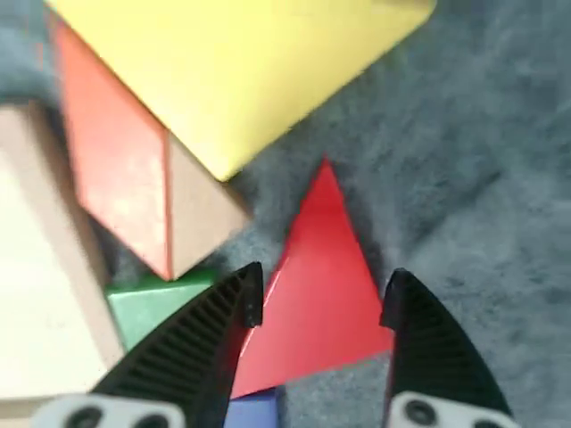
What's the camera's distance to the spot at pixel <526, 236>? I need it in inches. The spot at pixel <526, 236> sits about 4.7in away.
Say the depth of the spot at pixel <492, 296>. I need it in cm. It's about 13.1cm away.
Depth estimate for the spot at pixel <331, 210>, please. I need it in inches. Depth: 4.8in.
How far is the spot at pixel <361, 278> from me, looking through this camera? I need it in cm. Depth: 13.0cm.
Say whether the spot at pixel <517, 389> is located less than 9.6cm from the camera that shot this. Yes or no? no
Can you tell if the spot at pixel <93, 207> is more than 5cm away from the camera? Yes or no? yes
